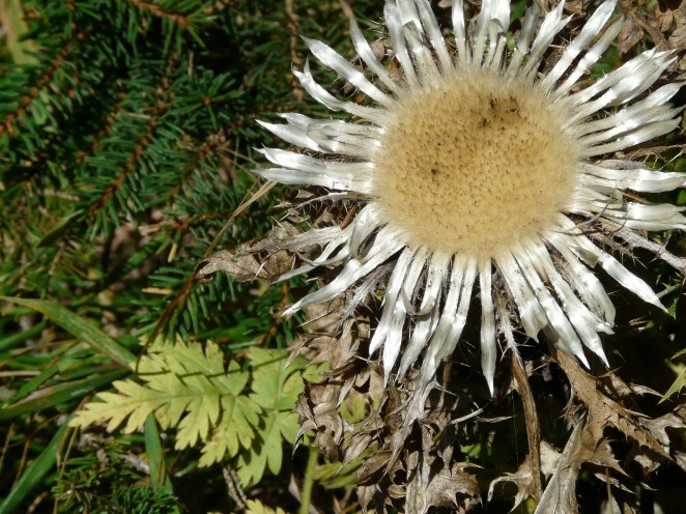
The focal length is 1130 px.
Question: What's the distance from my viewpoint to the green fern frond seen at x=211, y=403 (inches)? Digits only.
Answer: 10.1

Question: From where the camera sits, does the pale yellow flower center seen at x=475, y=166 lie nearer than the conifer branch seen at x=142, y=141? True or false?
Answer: true

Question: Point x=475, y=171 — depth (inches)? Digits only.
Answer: 8.7

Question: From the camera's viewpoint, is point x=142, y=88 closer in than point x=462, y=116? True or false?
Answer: false

